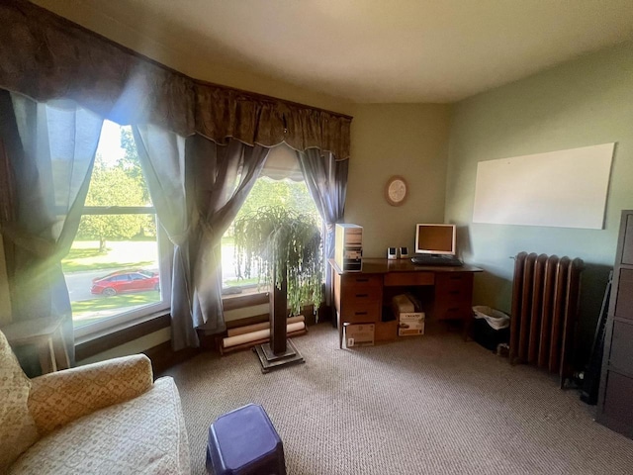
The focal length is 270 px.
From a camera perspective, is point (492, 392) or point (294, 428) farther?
point (492, 392)

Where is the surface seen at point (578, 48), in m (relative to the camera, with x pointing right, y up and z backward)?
(1.84, 1.33, -1.87)

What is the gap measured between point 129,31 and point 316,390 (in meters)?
2.69

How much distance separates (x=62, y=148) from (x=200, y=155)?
81cm

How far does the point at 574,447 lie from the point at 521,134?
2.30 meters

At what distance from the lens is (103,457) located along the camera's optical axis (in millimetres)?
906

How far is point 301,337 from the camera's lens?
8.77 feet

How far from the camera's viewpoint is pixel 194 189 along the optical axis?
211 centimetres

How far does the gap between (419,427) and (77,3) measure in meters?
3.10

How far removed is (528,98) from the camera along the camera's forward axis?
230 centimetres

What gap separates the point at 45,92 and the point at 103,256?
0.98 meters

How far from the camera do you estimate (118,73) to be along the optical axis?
1577 millimetres

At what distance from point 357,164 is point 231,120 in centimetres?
138

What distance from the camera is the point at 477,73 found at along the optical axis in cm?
226

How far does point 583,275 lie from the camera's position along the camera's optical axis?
2010mm

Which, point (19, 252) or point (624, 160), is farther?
point (624, 160)

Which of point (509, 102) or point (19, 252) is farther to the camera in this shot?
point (509, 102)

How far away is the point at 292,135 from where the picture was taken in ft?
8.11

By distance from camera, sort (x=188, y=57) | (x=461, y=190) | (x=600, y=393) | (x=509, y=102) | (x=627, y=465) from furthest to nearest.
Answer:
(x=461, y=190), (x=509, y=102), (x=188, y=57), (x=600, y=393), (x=627, y=465)

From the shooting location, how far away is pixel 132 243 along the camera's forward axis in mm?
1939

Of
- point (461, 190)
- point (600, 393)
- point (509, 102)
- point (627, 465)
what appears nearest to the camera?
point (627, 465)

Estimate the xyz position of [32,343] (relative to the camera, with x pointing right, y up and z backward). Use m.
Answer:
(-1.32, -0.49, -1.24)

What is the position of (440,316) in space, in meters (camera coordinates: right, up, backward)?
(1.18, -0.75, -2.52)
